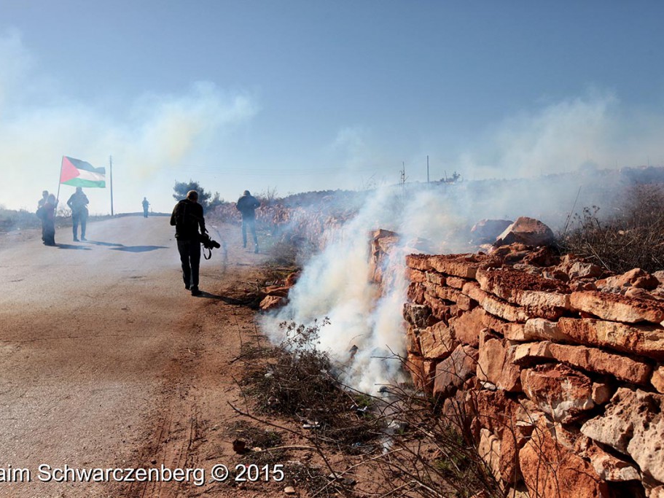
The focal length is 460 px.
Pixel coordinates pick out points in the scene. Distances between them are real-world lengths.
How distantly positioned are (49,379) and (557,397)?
4712mm

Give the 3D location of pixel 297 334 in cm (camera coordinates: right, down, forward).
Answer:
(-44, 110, 590)

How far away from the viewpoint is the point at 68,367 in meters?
5.06

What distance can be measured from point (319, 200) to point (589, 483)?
14.4 m

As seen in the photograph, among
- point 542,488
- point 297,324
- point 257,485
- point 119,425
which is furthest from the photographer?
point 297,324

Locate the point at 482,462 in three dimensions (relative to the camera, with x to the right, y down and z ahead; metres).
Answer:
(0.95, 1.36, 2.94)

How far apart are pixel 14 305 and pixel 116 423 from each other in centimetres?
518

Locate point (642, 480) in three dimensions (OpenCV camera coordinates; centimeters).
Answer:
(135, 101, 202)

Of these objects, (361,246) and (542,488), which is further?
(361,246)

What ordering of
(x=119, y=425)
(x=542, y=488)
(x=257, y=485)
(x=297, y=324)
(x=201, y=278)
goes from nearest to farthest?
(x=542, y=488) < (x=257, y=485) < (x=119, y=425) < (x=297, y=324) < (x=201, y=278)

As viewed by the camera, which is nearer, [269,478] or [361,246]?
[269,478]

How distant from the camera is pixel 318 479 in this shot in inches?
128

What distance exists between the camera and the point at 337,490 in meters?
3.12

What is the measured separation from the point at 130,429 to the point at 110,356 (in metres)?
1.94

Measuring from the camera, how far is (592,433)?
7.48ft

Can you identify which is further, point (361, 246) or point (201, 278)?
point (201, 278)

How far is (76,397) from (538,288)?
4.16 meters

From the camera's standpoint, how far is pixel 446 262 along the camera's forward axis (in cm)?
433

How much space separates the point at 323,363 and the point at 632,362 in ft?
10.6

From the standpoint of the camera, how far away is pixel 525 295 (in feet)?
9.93

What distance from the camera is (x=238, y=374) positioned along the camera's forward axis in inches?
205

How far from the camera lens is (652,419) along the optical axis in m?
2.02

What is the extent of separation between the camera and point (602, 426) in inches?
87.7
